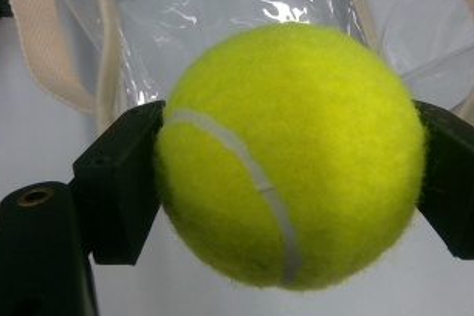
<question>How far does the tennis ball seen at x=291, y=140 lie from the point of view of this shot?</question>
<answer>That's 2.7 inches.</answer>
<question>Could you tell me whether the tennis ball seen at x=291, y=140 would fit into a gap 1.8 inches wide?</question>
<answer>no</answer>
